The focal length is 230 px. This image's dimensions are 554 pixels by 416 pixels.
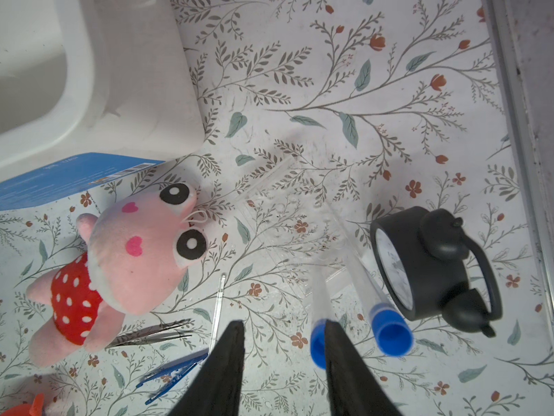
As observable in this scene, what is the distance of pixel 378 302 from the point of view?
11.8 centimetres

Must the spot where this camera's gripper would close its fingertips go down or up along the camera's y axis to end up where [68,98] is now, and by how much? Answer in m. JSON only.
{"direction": "up", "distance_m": 0.094}

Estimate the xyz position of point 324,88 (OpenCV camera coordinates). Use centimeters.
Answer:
(5.4, -12.4, 25.3)

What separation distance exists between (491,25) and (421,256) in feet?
0.79

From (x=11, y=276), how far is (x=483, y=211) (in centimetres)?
59.6

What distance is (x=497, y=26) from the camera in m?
0.26

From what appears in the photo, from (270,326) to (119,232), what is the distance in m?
0.19

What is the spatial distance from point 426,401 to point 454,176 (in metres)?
0.24

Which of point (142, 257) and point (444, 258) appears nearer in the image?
point (444, 258)

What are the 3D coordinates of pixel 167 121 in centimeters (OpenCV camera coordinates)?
(-8.7, -6.4, 18.6)

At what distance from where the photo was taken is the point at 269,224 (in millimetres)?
273

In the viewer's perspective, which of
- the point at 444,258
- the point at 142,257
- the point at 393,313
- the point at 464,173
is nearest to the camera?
the point at 393,313

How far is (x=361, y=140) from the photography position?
25.0 cm

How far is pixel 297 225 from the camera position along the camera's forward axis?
26.8 centimetres

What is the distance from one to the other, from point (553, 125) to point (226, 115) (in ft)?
1.20

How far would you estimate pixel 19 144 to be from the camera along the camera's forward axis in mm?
111

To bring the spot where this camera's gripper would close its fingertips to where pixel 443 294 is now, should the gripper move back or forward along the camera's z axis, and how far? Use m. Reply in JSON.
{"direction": "forward", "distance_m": 0.073}

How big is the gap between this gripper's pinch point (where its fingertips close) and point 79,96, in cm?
13.0

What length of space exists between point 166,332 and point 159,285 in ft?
0.38

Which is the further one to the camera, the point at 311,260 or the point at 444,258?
the point at 311,260

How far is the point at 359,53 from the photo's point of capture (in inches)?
9.64

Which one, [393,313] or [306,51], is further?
[306,51]

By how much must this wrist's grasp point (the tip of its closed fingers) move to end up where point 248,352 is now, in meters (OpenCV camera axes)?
(-0.037, 0.116, 0.193)

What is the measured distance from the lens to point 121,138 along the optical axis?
158 mm

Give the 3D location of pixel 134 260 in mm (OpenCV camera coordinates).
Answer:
(-124, 43, 209)

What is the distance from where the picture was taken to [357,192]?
0.836 feet

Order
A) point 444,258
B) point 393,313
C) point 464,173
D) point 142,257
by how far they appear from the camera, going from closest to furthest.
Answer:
point 393,313
point 444,258
point 142,257
point 464,173
